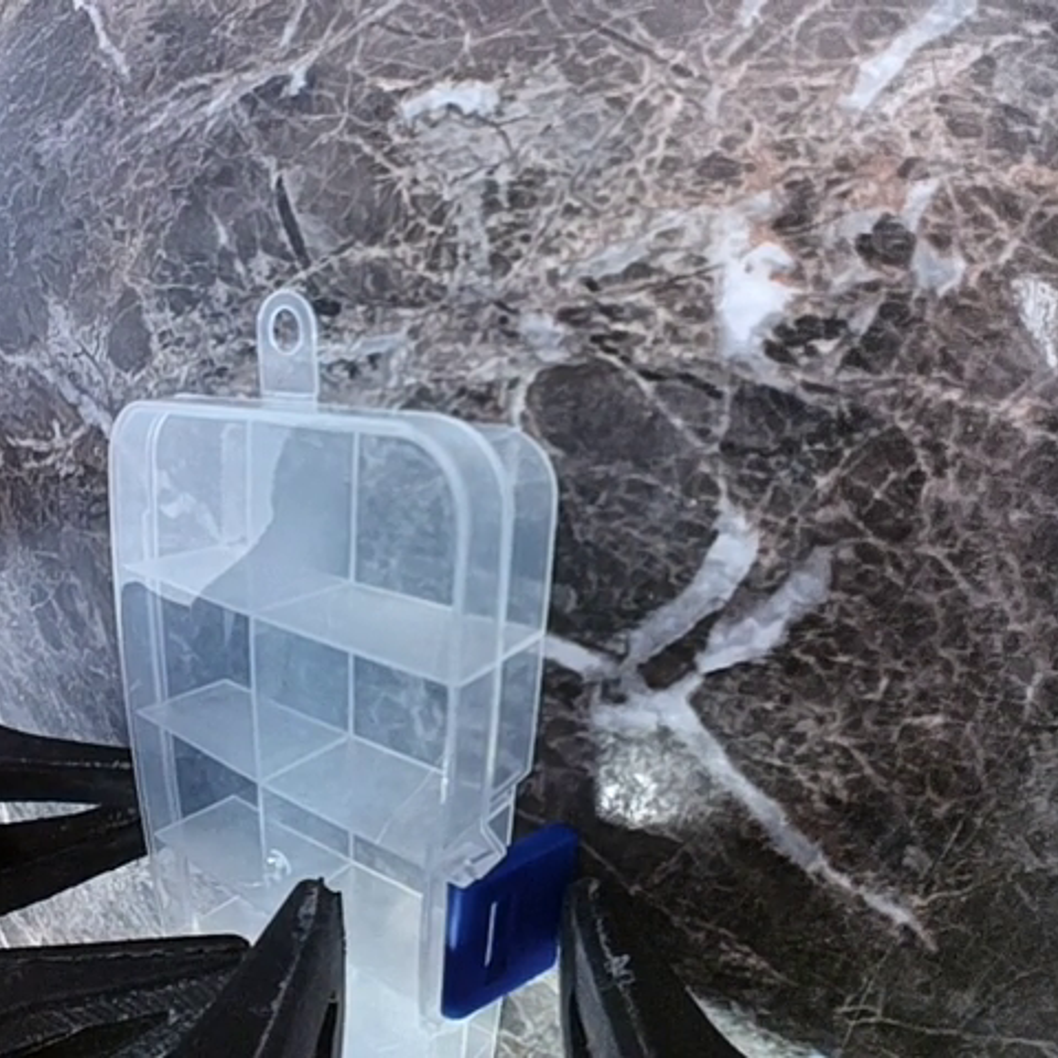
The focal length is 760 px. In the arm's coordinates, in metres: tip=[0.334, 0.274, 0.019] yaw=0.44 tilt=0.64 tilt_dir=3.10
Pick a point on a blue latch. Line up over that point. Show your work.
Blue latch: pixel (503, 920)
Going straight down, the gripper lands at: (453, 913)
Offset right in the picture ≈ 0.009 m
Offset up in the picture ≈ 0.006 m
Picture right, in the arm's axes = (cos(yaw), sin(yaw)) = (cos(0.44), sin(0.44)) = (0.905, 0.426)
Picture up, in the arm's axes = (-sin(yaw), cos(yaw)) = (-0.426, 0.905)
Move = offset right * picture right + offset up * picture up = 0.009 * (0.905, 0.426) + 0.006 * (-0.426, 0.905) = (0.006, 0.009) m
Target = tip + move = (0.334, 0.274) + (0.006, 0.009) = (0.340, 0.283) m
Distance to move = sqrt(0.006^2 + 0.009^2) = 0.011 m
Lined up already (within 0.02 m)? 0.011 < 0.02, so yes
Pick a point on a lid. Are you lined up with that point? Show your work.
Lid: pixel (331, 571)
Going straight down, the gripper lands at: (453, 913)
Offset right in the picture ≈ -0.025 m
Offset up in the picture ≈ 0.044 m
Picture right, in the arm's axes = (cos(yaw), sin(yaw)) = (cos(0.44), sin(0.44)) = (0.905, 0.426)
Picture up, in the arm's axes = (-sin(yaw), cos(yaw)) = (-0.426, 0.905)
Move = offset right * picture right + offset up * picture up = -0.025 * (0.905, 0.426) + 0.044 * (-0.426, 0.905) = (-0.041, 0.029) m
Target = tip + move = (0.334, 0.274) + (-0.041, 0.029) = (0.293, 0.303) m
Distance to move = sqrt((-0.041)^2 + 0.029^2) = 0.050 m
Lined up (within 0.02 m)? 0.050 >= 0.02, so no
